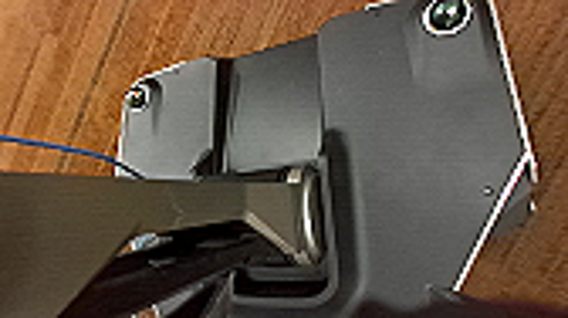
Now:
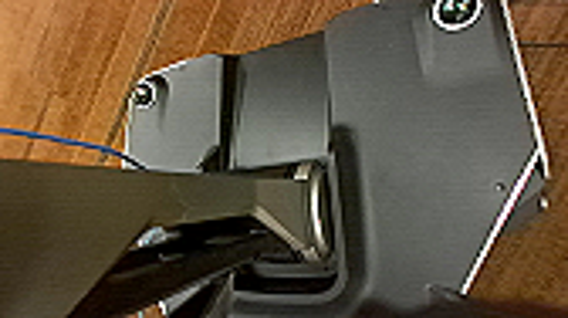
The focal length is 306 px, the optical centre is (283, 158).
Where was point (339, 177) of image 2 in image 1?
[330, 180]
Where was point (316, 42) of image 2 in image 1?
[309, 45]
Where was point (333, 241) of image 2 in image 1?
[324, 245]
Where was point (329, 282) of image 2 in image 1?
[322, 285]
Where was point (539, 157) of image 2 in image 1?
[526, 164]
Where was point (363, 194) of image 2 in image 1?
[355, 198]
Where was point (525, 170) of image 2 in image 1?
[512, 177]
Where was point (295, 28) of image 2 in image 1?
[288, 32]
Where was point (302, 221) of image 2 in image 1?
[292, 225]
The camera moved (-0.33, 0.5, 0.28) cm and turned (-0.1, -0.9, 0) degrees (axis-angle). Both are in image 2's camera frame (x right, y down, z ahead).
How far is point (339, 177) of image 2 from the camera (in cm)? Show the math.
In image 1: (330, 180)
Lens distortion: small
Corrected for the turn = (330, 180) rotated by (0.1, 0.9, 0) degrees = (335, 180)
Parallax in x = 335 - 339 = -4 px, too small to triangulate
Depth ≈ 39.9 cm
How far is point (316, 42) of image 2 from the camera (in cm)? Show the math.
In image 1: (309, 45)
Lens distortion: small
Corrected for the turn = (309, 45) rotated by (0.1, 0.9, 0) degrees = (314, 44)
Parallax in x = 314 - 316 = -2 px, too small to triangulate
Depth ≈ 49.6 cm
